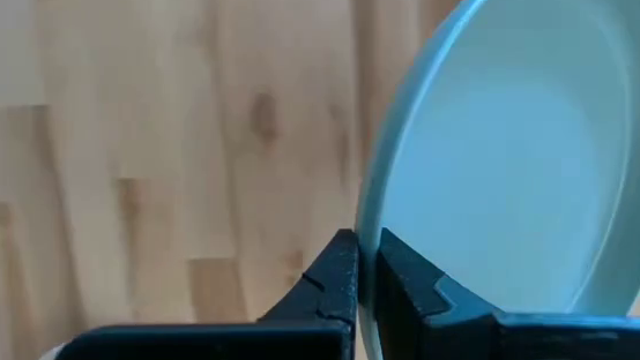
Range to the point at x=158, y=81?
About 26.1 cm.
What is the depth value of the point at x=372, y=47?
About 24.6 cm.
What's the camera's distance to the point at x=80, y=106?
About 26.8 cm.
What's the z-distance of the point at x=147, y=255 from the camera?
About 28.3 cm.
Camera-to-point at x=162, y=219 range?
About 27.7 cm.
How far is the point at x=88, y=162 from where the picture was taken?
About 27.5 cm.
